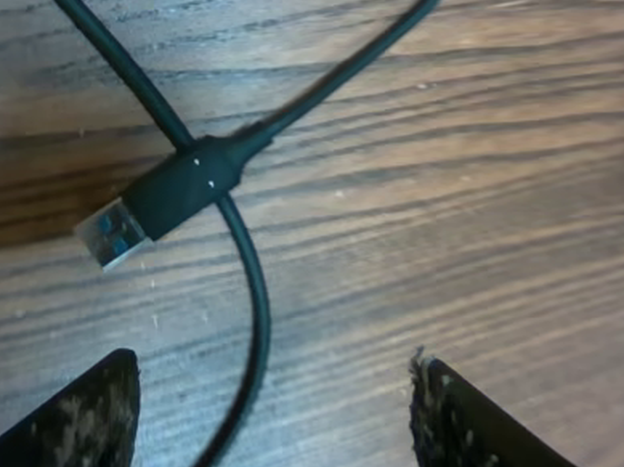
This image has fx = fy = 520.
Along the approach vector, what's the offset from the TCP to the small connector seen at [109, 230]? 31mm.
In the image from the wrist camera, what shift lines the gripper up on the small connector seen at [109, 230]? 38mm to the left / 14mm up.
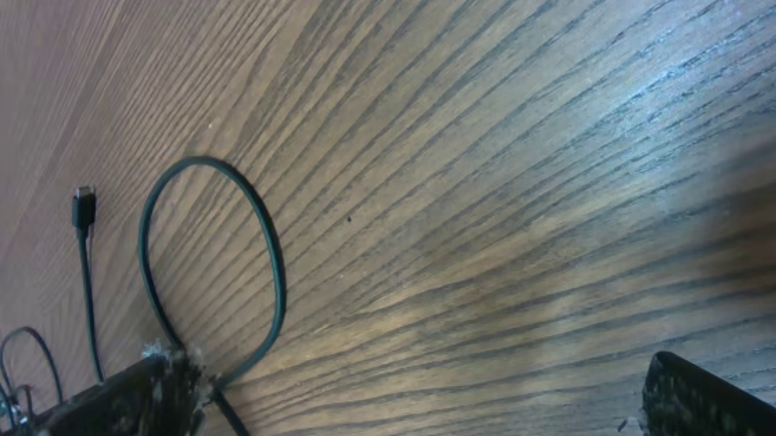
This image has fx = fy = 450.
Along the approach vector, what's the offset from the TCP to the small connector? 209mm.
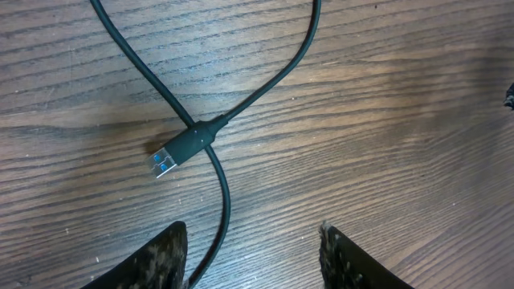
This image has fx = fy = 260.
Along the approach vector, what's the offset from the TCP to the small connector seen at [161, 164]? 50mm.
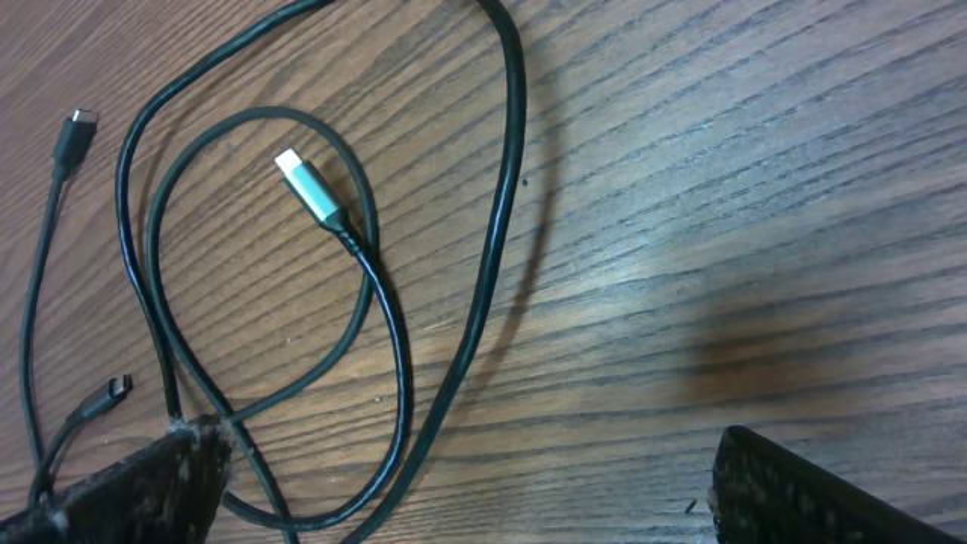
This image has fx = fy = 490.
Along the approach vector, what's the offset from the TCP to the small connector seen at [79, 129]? 179mm.
